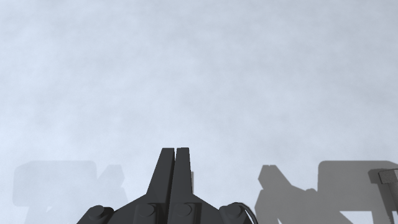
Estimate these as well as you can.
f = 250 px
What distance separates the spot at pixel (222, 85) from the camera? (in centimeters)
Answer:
Approx. 31.8 centimeters.
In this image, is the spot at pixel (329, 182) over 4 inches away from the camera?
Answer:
Yep.
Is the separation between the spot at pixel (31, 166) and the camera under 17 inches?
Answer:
Yep.
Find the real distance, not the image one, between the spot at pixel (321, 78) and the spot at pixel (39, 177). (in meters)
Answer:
Approx. 0.358 meters.
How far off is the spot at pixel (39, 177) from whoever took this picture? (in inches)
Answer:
Approx. 10.9 inches.
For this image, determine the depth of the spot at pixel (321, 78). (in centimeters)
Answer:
Approx. 32.2 centimeters.
